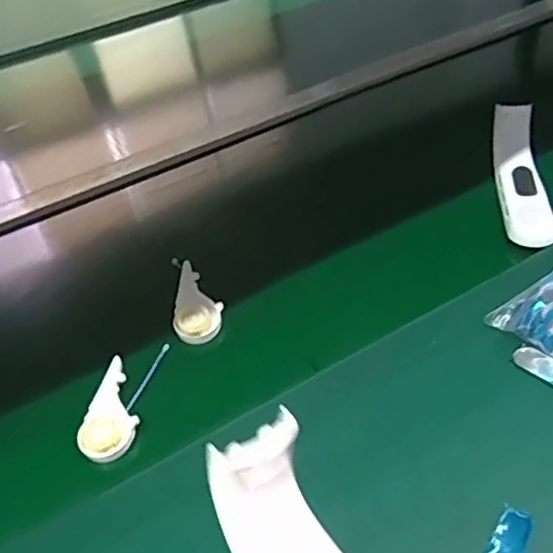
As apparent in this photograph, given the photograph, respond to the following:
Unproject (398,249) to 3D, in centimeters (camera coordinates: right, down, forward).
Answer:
(14.2, -3.0, 72.6)

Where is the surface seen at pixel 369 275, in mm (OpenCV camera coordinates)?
(111, 0, 746)

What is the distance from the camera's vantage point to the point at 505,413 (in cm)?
52.9

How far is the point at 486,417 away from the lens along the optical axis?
535 mm

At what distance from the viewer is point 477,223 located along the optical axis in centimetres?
67.6

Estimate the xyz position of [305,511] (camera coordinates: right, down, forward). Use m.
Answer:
(0.014, 0.117, 0.301)

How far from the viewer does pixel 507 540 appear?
41.8 centimetres

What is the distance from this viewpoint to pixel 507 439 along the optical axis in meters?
0.528

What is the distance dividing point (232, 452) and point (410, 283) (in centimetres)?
48.9

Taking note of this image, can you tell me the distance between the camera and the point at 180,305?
25.18 inches

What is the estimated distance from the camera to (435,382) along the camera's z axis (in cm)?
55.2

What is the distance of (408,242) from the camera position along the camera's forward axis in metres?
0.720

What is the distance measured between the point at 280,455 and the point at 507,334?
0.346 metres

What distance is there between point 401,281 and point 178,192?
0.648m

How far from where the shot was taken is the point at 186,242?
49.77 inches

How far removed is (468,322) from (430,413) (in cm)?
9.4
